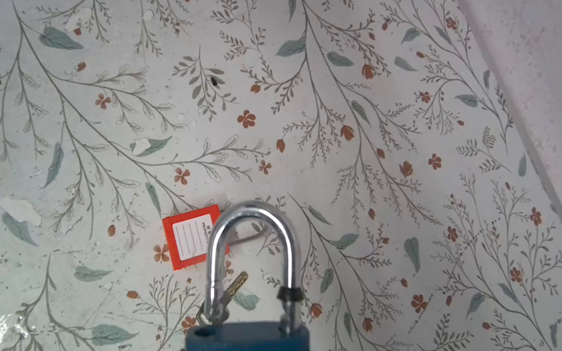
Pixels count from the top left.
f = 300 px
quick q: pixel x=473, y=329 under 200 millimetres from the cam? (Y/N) N.
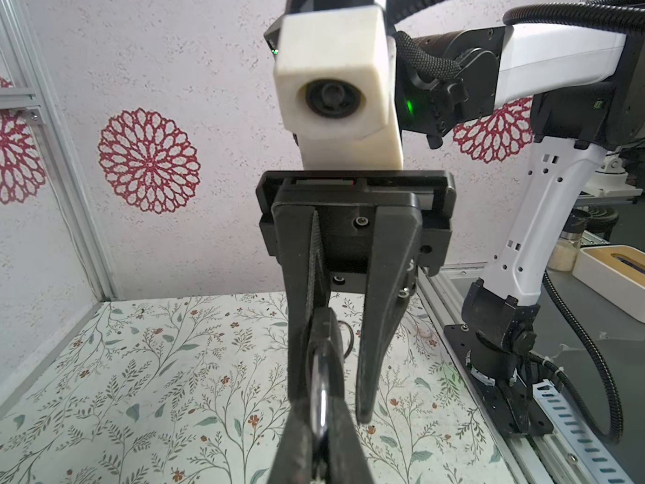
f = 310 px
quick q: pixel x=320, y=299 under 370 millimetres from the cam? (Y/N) Y.
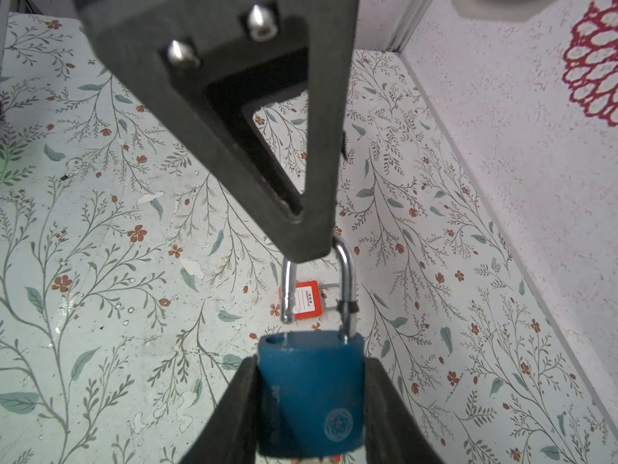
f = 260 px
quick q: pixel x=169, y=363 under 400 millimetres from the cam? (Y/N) Y.
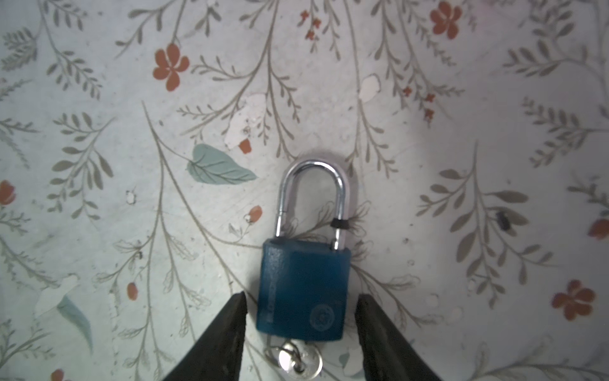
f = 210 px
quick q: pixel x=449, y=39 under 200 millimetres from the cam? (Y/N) Y.
